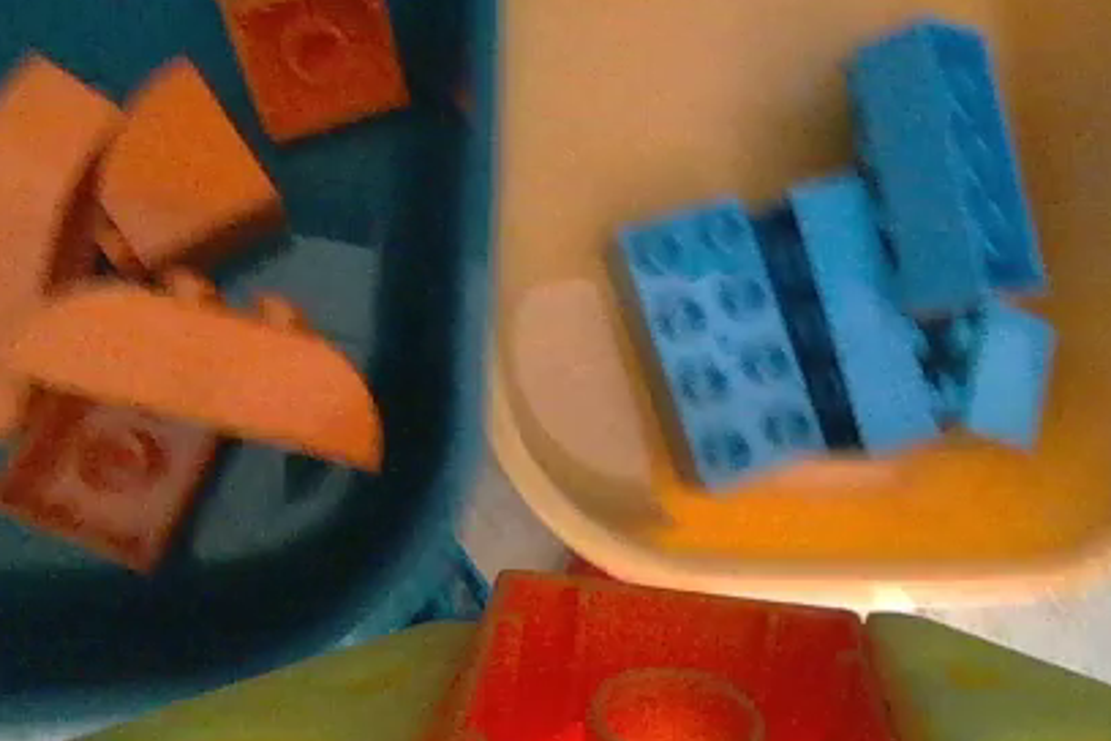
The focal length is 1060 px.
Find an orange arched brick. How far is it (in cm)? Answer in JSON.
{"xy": [115, 341], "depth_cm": 17.6}
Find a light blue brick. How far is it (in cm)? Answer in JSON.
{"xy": [878, 341], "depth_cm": 24.3}
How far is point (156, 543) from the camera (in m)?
0.201
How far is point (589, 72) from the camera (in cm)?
26.6
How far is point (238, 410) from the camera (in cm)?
17.9
